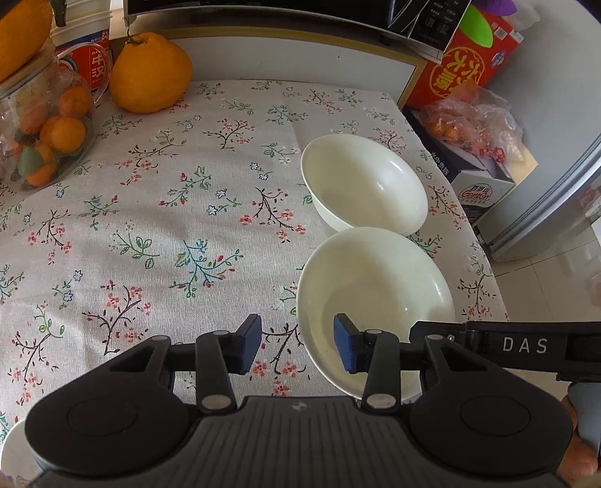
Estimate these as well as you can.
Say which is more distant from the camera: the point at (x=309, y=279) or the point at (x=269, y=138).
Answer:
The farther one is the point at (x=269, y=138).
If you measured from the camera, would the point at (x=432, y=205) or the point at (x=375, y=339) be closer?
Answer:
It's the point at (x=375, y=339).
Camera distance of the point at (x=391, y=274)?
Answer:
Roughly 0.205 meters from the viewpoint.
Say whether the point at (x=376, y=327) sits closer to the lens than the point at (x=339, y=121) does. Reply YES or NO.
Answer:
YES
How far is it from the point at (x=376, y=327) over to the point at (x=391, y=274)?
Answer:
0.041 meters
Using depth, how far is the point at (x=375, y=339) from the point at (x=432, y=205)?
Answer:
The distance is about 0.238 meters.
